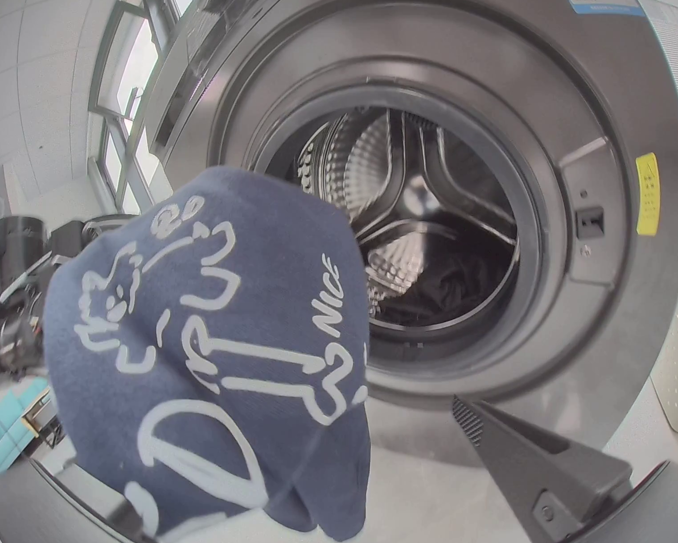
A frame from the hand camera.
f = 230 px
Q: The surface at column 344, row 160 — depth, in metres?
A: 0.473 m
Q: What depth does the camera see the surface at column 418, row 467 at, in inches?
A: 14.9 in
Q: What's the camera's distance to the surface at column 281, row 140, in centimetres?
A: 19.6 cm
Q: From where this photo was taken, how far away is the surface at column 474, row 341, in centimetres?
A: 22.0 cm
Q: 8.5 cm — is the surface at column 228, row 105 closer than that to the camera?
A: no
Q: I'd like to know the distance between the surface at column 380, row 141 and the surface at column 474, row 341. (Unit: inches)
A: 15.2 in
